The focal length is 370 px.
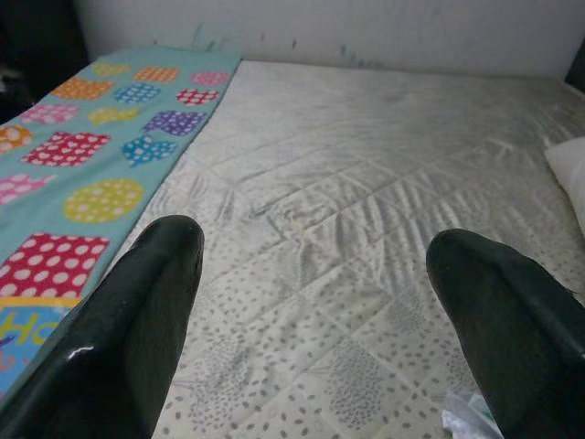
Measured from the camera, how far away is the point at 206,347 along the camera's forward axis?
1.577ft

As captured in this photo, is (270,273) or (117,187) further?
(117,187)

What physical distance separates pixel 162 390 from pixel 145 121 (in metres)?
1.012

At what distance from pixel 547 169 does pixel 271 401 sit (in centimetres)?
86.1

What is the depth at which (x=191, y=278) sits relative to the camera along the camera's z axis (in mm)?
94

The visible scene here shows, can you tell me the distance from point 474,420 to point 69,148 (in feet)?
3.007

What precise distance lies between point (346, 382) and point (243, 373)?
0.414 feet

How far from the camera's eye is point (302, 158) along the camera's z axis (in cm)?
87.6

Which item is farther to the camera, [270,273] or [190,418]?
[270,273]

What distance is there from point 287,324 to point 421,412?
7.69 inches

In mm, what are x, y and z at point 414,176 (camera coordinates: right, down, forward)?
(271, -94, 839)

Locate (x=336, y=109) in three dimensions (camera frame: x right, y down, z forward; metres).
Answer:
(0.129, -0.327, 1.123)

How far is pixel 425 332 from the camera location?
51.1 centimetres

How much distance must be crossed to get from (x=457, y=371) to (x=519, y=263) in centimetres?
46.0

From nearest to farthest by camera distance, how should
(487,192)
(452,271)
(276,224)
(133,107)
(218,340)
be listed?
(452,271), (218,340), (276,224), (487,192), (133,107)

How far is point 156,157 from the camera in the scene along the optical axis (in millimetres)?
839

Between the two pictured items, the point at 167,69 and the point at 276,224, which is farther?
the point at 167,69

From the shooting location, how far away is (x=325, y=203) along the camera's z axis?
740 mm

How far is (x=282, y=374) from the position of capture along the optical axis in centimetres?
45.5

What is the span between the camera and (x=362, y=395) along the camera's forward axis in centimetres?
43.8

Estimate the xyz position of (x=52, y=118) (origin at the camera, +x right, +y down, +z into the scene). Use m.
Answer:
(-0.618, -0.254, 0.951)

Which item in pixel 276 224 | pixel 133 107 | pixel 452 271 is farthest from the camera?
pixel 133 107

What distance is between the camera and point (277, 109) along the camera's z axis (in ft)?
3.610
